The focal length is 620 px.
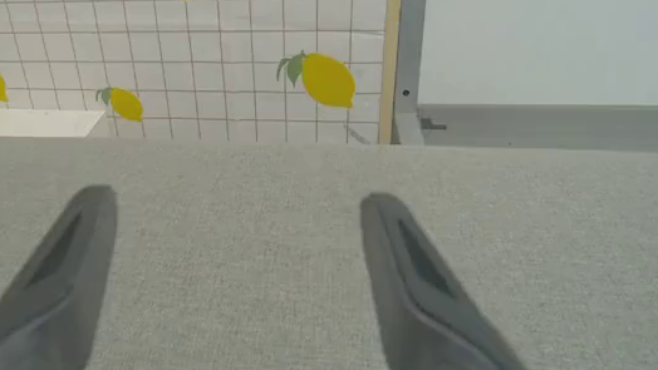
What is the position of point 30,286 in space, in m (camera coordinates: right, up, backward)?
(-0.040, -0.014, -0.080)

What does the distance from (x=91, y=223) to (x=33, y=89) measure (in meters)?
1.013

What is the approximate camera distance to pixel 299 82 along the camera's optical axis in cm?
95.9

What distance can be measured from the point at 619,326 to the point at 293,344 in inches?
5.99

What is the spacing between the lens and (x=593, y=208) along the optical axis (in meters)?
0.408

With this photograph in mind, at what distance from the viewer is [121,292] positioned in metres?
0.318

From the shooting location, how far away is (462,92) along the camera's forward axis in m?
1.158

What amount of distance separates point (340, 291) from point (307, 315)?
25mm

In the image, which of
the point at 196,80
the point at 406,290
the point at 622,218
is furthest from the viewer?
the point at 196,80

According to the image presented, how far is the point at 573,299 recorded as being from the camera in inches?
13.19

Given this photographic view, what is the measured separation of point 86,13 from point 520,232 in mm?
768

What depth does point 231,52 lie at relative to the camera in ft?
3.068

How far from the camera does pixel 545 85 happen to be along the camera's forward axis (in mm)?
1146

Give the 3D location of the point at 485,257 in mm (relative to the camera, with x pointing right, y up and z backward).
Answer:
(83, -39, -357)

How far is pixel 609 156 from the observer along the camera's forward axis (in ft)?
1.554

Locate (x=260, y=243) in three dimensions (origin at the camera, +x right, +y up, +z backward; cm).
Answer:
(-3.9, -3.4, -36.0)

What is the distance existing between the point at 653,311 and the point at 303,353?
0.170 m

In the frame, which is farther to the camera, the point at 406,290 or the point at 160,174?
the point at 160,174

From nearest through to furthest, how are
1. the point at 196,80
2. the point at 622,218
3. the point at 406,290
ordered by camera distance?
the point at 406,290, the point at 622,218, the point at 196,80

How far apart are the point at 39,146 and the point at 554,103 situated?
0.942 meters

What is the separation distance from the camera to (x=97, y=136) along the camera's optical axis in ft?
3.187

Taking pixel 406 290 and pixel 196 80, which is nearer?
pixel 406 290
